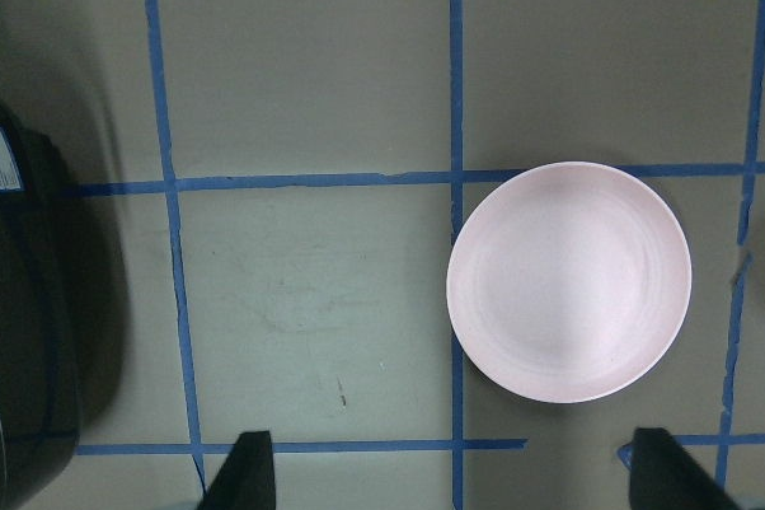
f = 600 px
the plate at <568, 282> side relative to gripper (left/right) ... Right.
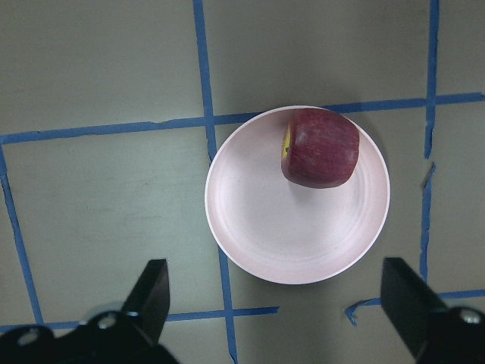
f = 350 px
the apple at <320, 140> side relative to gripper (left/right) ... Right.
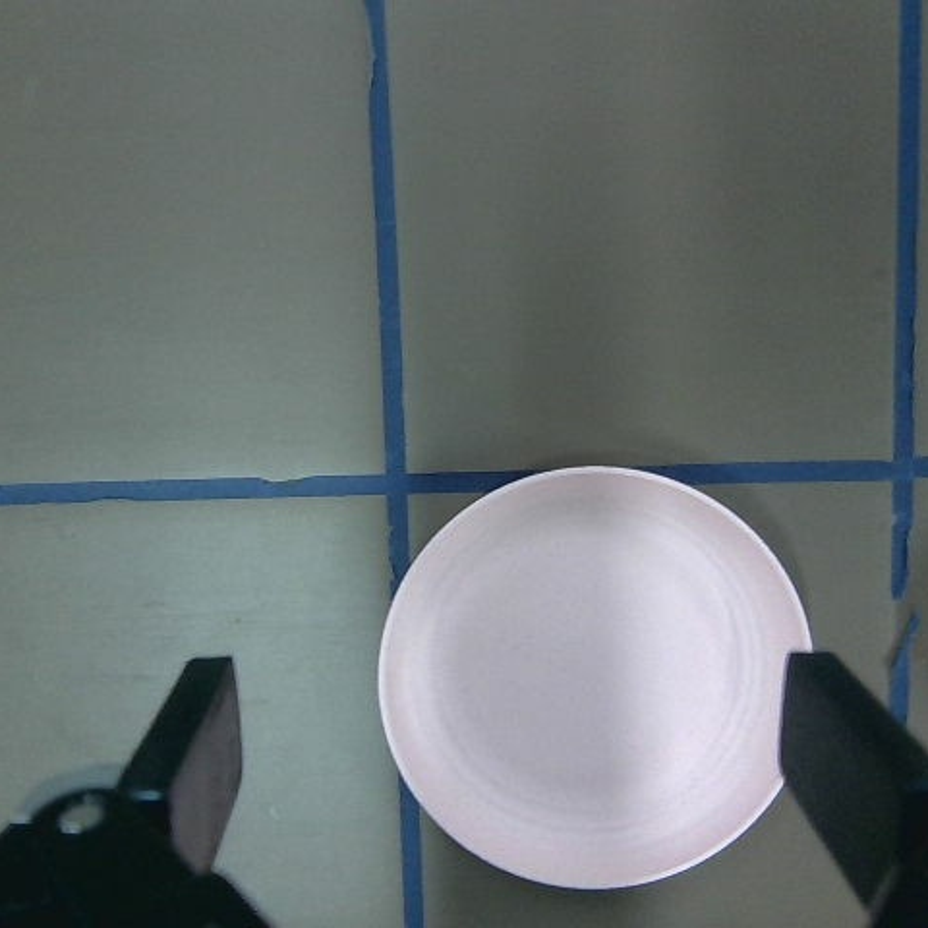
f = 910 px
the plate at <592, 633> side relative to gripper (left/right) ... Right.
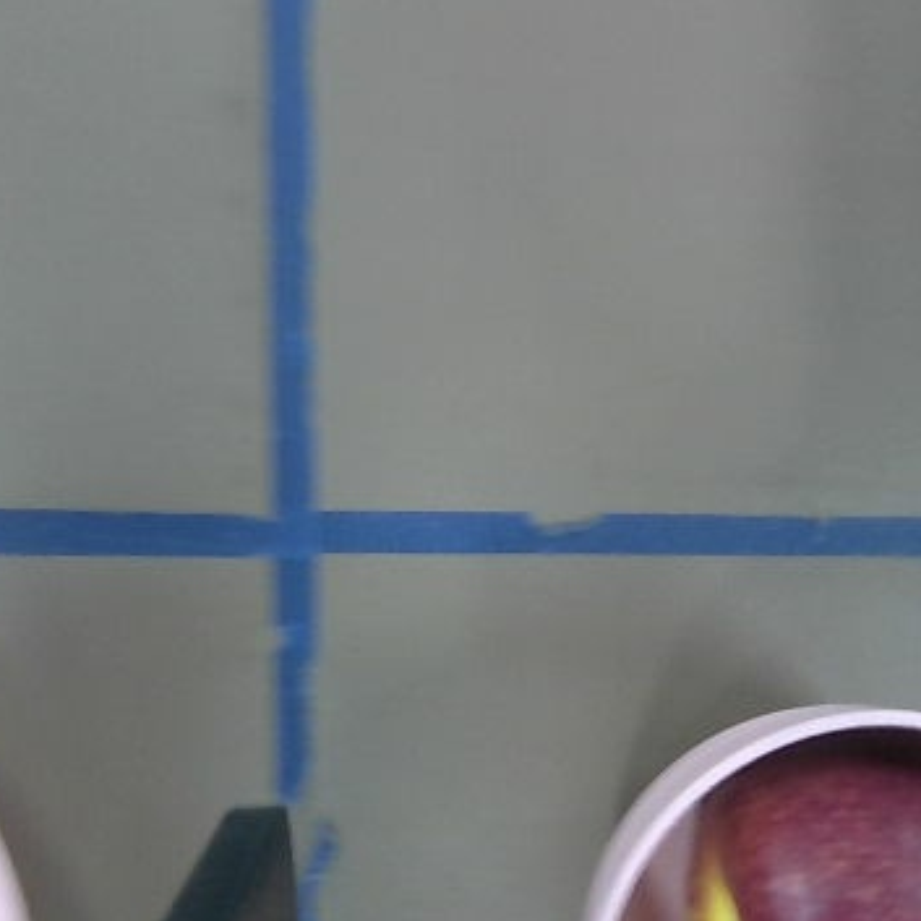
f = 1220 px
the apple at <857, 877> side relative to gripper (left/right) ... Right.
